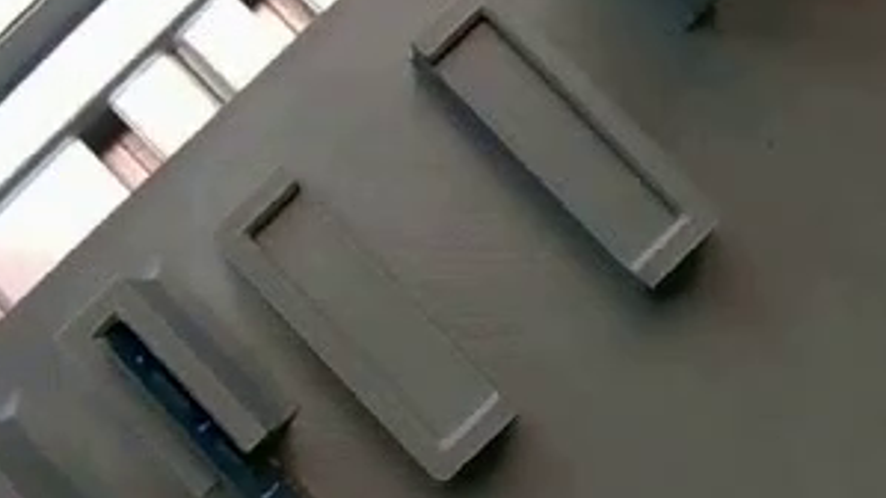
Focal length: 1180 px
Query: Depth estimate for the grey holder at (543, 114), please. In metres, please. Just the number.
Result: 0.199
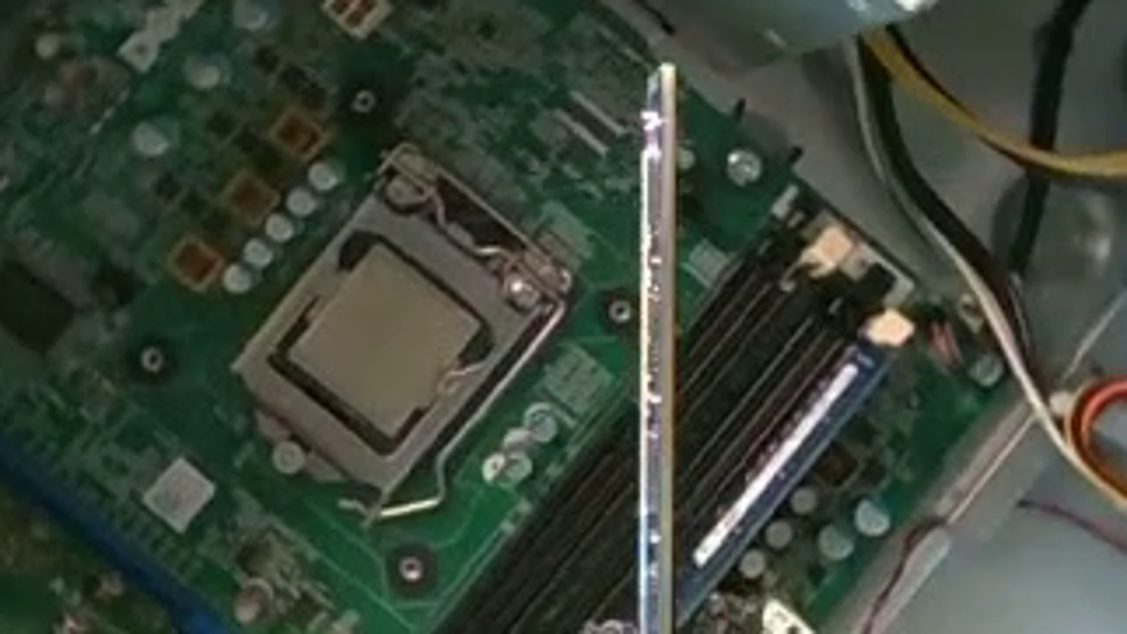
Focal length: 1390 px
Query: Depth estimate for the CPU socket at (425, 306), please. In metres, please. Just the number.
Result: 0.309
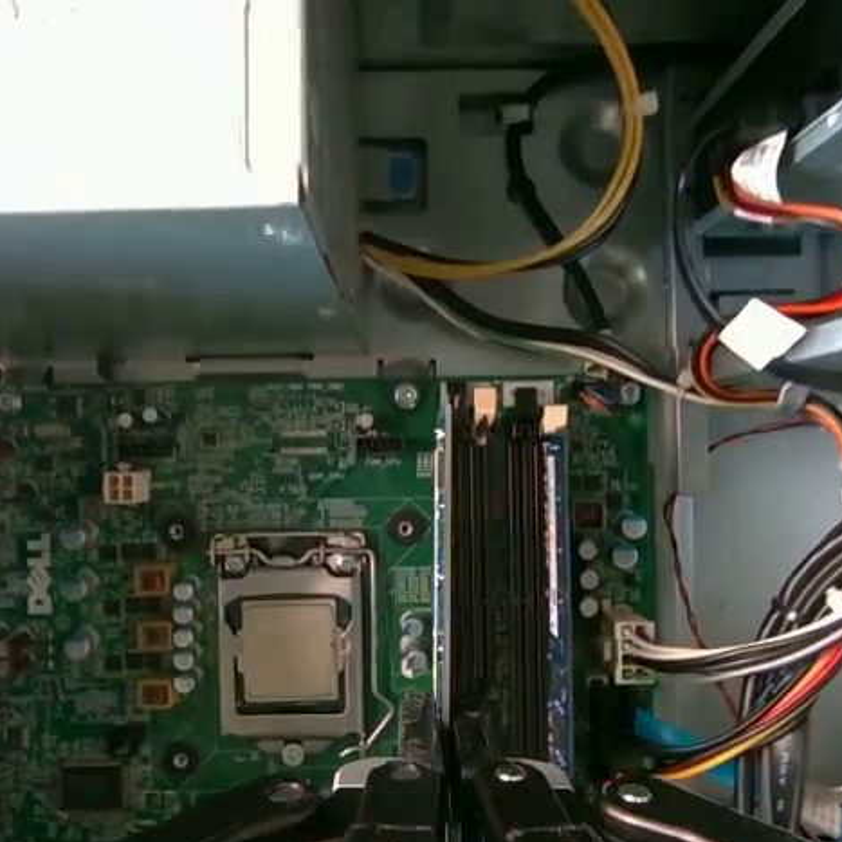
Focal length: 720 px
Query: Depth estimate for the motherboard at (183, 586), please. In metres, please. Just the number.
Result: 0.227
